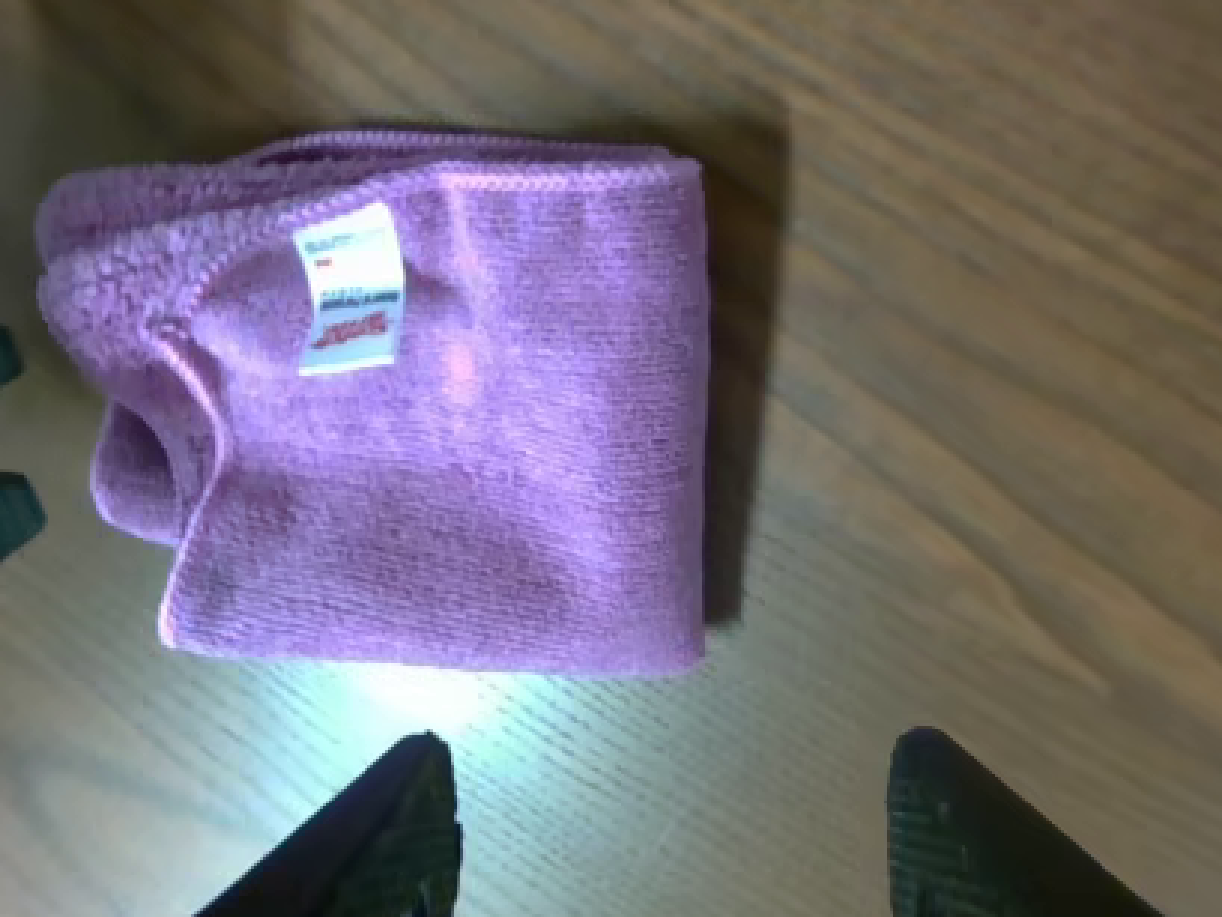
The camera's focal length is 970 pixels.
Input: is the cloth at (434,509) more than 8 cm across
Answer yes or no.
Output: Yes.
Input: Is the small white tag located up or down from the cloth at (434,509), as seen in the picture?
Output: Up.
